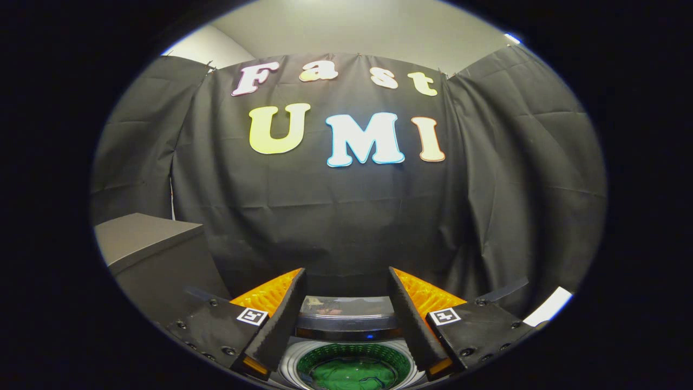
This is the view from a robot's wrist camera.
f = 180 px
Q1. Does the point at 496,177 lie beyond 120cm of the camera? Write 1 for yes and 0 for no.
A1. 0

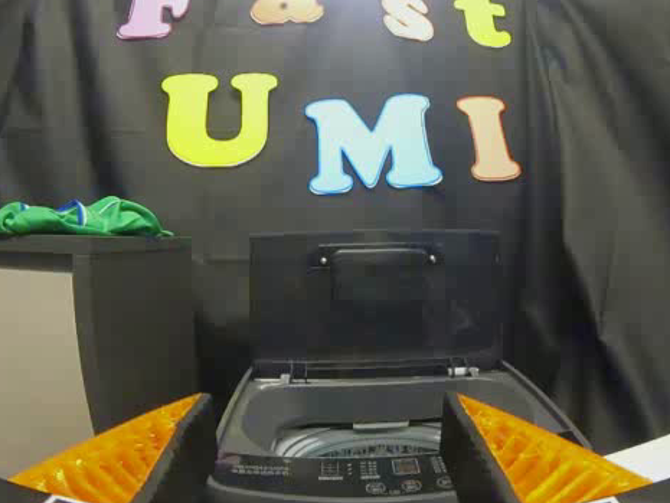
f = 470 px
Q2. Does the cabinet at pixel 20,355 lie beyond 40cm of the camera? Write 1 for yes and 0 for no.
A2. 0

